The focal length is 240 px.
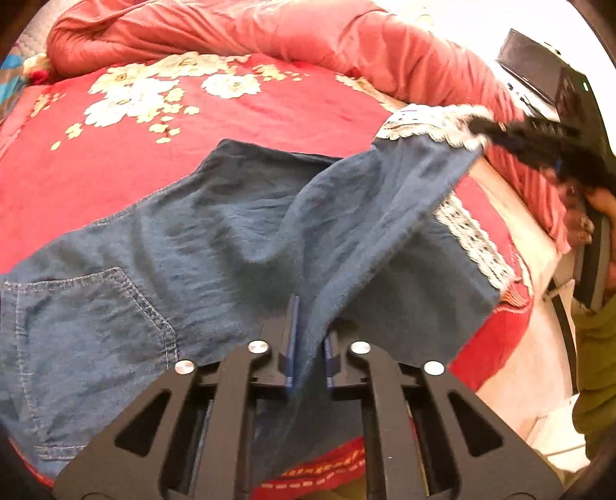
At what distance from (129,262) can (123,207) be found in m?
0.066

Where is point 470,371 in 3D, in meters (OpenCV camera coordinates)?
(0.147, 0.113, 0.154)

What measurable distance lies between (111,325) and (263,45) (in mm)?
611

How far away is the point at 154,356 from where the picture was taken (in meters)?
0.096

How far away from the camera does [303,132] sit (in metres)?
0.284

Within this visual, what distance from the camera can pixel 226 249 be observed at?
14.7cm

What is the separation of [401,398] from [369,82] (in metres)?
0.714

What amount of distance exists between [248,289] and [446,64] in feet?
2.500

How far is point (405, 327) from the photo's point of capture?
0.152 m

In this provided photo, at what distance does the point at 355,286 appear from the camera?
4.13 inches

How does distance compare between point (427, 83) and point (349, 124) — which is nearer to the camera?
point (349, 124)

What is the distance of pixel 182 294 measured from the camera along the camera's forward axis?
0.401 feet

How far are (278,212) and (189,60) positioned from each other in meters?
0.460

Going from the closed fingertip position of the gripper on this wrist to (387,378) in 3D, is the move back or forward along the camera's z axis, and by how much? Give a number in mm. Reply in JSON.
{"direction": "back", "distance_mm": 70}

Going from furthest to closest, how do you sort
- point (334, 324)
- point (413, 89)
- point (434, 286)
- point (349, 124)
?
1. point (413, 89)
2. point (349, 124)
3. point (434, 286)
4. point (334, 324)

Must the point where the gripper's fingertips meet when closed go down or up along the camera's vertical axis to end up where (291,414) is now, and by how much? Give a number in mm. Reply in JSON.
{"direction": "down", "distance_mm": 54}

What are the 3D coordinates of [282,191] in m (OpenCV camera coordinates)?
(-0.020, -0.045, 0.192)

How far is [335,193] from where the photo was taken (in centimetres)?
16.2

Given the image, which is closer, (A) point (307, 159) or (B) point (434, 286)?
(B) point (434, 286)

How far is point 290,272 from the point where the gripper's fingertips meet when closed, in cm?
2.3

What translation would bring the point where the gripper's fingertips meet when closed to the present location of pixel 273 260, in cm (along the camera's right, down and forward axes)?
(-2.0, -2.6, 0.9)

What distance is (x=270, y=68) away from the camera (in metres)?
0.397

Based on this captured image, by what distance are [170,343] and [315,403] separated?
0.084 m

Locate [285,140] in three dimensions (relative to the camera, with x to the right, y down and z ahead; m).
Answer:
(-0.026, -0.125, 0.260)

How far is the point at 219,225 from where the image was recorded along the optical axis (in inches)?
6.15

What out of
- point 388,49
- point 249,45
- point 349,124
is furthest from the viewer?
point 388,49

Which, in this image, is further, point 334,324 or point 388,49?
point 388,49
